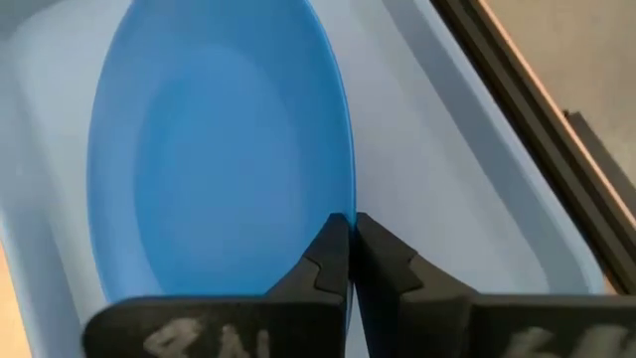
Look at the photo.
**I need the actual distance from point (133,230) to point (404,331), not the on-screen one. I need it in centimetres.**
Roughly 18.0 centimetres

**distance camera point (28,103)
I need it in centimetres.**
Roughly 26.9 centimetres

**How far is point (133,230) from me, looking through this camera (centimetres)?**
Roughly 18.9 centimetres

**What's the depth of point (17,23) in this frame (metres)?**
Roughly 0.279 metres

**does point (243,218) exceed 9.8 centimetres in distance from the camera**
Yes

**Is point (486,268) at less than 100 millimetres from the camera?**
No

